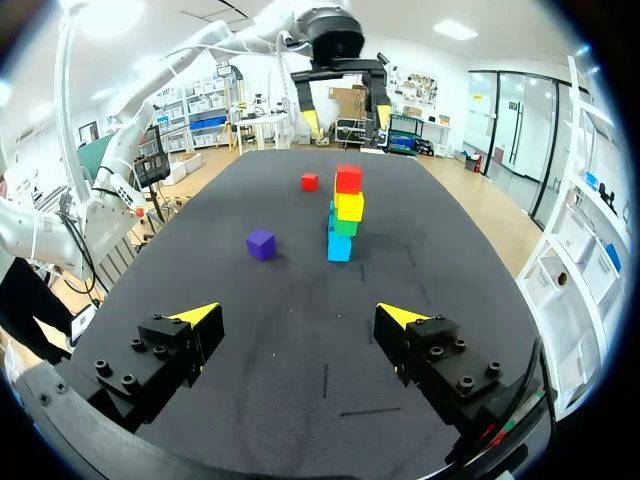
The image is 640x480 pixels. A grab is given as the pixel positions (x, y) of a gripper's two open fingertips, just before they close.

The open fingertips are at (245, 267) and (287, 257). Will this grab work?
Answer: No

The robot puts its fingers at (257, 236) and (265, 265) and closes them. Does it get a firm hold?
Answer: Yes

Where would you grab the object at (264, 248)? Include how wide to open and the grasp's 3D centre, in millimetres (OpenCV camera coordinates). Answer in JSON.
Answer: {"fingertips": [[242, 253], [281, 244]], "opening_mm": 59, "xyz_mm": [-64, 23, 304]}

